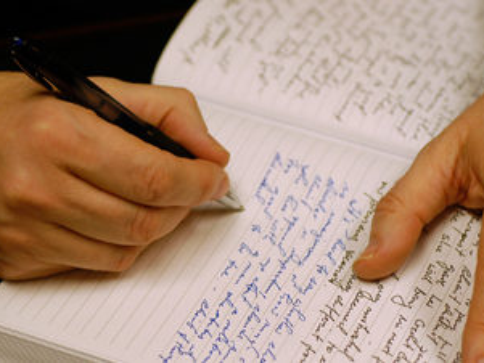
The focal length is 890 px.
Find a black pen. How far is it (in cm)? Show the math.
Location: (95, 100)
Edges: (12, 44), (242, 206)
Size in pixels = sqrt((242 - 12)^2 + (206 - 44)^2) = 281 px
True size: about 12.2 cm
Distance from the camera = focal length * true size / size in pixels = 890 * 12.2 / 281 = 38.6 cm
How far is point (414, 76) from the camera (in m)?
0.519
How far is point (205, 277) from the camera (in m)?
0.424
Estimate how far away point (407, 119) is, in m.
0.495
